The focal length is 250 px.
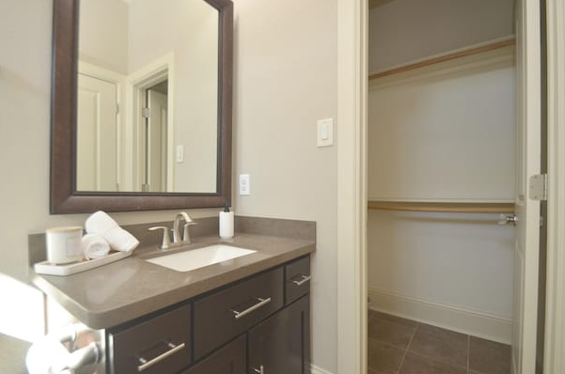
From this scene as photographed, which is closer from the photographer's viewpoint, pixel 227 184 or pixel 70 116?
pixel 70 116

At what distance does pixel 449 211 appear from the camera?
5.83ft

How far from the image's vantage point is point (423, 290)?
203cm

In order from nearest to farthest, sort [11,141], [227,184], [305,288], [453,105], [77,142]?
1. [11,141]
2. [77,142]
3. [305,288]
4. [227,184]
5. [453,105]

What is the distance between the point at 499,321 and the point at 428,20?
2.36m

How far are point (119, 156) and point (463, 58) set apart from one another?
2337mm

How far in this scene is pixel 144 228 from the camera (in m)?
1.09

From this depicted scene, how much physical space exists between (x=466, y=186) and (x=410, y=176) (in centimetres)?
39

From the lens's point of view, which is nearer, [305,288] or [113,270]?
[113,270]

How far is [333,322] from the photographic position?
1.18 m

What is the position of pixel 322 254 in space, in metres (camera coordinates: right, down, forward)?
(0.20, 0.33, 1.21)

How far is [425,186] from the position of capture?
205 centimetres

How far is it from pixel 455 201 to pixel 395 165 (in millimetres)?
518

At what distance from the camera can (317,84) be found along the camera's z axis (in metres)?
1.22

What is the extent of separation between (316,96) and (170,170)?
821mm

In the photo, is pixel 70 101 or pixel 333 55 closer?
pixel 70 101

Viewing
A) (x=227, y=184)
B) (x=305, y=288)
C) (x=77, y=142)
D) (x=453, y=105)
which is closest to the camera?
(x=77, y=142)

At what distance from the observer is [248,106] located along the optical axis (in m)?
1.46

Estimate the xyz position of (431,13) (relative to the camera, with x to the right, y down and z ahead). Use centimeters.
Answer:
(121, -141, 203)

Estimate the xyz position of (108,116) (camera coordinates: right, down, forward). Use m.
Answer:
(-0.72, -0.29, 1.00)

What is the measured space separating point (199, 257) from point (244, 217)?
393mm

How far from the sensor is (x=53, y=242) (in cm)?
72

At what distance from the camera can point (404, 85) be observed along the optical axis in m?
2.11
